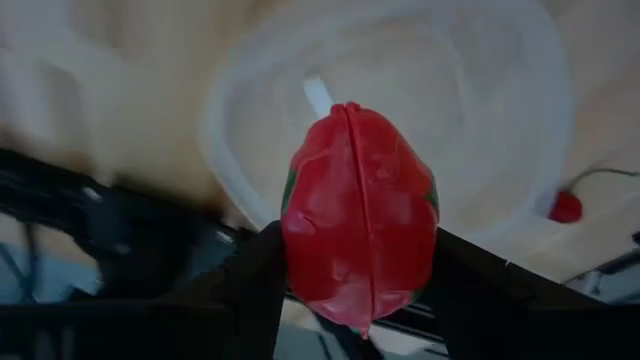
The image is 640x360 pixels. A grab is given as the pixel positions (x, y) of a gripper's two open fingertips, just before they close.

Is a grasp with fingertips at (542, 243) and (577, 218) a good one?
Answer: No

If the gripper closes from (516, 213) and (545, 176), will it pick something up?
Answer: No

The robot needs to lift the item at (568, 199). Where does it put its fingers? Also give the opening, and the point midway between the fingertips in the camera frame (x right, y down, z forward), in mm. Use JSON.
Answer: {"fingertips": [[542, 217], [577, 182]], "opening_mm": 38, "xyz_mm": [166, 13, 224]}

